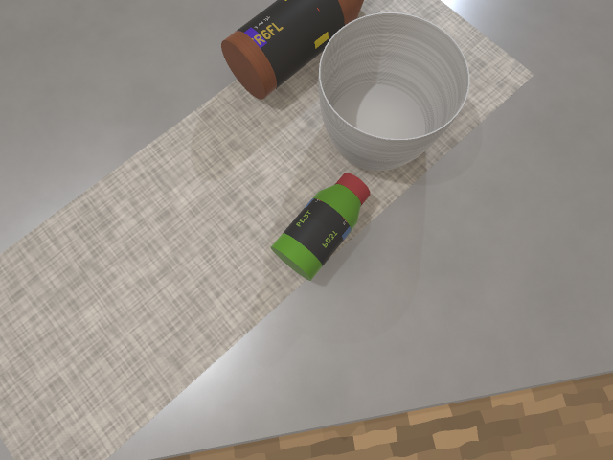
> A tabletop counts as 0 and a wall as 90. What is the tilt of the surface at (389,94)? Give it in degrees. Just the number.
0
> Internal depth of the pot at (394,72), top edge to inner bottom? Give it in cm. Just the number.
7.7
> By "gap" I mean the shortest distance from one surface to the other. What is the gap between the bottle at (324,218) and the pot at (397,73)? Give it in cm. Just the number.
1.6
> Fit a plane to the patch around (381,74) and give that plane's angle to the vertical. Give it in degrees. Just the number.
16
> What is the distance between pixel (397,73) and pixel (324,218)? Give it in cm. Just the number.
17.5
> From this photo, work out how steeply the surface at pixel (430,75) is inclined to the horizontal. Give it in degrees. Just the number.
81
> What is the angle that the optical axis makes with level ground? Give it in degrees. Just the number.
74
